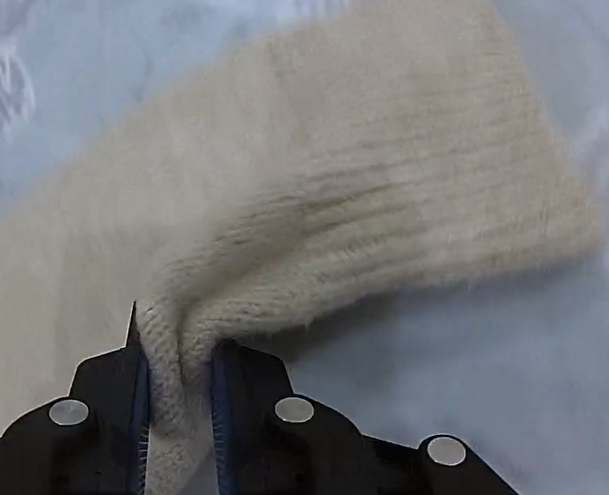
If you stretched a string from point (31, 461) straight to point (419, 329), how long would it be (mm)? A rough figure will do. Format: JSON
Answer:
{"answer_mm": 86}
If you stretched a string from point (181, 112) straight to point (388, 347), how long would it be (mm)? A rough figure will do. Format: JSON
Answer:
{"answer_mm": 97}
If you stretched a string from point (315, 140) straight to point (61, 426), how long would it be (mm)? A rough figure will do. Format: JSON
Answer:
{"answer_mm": 84}
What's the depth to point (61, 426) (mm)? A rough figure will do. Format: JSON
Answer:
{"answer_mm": 67}
